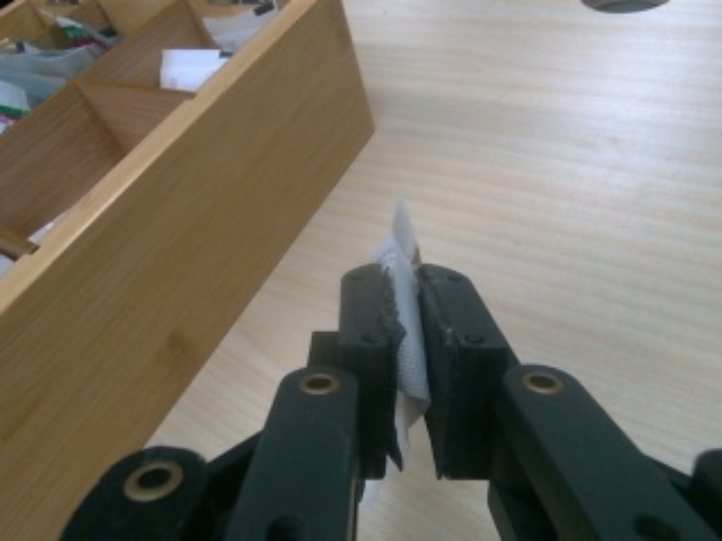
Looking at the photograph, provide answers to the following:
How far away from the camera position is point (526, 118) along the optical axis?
23.3 cm

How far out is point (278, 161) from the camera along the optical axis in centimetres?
19.4

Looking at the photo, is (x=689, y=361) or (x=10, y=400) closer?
(x=10, y=400)

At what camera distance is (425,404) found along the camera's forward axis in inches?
3.41

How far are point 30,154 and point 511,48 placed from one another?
240 millimetres

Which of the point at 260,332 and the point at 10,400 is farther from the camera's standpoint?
the point at 260,332

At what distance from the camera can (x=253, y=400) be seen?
0.175 m

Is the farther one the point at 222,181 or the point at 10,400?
the point at 222,181

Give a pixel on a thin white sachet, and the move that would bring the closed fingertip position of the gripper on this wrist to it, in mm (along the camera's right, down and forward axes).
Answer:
(409, 280), offset (3, -4, -8)

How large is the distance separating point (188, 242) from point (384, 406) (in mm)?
111

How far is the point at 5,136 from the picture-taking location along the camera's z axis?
17.8 cm

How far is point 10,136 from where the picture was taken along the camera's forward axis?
0.179 m

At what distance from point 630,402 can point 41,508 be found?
0.179 metres

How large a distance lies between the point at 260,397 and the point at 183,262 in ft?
0.180

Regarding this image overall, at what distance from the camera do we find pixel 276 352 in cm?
18.5

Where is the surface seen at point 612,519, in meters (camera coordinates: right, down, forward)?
(0.024, 0.024, 0.047)

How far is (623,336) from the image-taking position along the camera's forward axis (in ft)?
0.521

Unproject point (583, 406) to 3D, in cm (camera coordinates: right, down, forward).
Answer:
(2.9, 1.8, 6.4)

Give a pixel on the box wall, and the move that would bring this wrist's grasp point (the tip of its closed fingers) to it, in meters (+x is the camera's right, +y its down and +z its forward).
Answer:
(136, 305), offset (-0.079, 0.005, 0.042)
